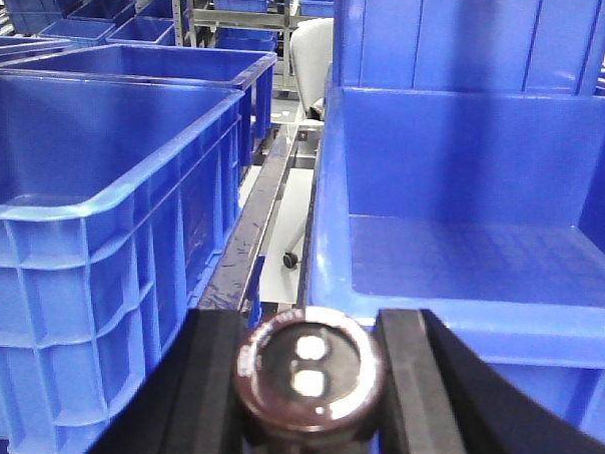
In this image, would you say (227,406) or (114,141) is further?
(114,141)

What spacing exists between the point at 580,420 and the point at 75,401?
262 mm

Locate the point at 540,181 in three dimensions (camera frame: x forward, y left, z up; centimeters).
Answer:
(60.8, -29.2, 5.6)

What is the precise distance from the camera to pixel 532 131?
0.582 m

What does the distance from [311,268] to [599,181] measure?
1.668 feet

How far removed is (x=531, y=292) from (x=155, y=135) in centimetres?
47.0

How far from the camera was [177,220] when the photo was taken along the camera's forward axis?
0.379 meters

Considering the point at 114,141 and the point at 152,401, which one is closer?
the point at 152,401

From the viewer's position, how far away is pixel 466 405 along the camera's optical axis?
3.03 inches

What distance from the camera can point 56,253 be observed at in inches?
9.86

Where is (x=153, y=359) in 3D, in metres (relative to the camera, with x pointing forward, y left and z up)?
(0.351, 0.103, -0.092)

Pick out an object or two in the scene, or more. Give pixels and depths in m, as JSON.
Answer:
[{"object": "large blue crate", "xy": [98, 176], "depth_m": 0.653}, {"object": "steel track", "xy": [250, 237], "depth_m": 0.555}, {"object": "open blue bin", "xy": [459, 262], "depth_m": 0.560}, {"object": "cylindrical capacitor", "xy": [309, 377], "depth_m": 0.089}]

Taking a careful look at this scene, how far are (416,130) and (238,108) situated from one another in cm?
21.3

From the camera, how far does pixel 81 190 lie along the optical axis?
0.663m

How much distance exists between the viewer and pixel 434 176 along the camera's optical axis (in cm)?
61.5

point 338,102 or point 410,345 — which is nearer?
point 410,345

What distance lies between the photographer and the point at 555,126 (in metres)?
0.578

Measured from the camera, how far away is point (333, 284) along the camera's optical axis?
0.202 meters
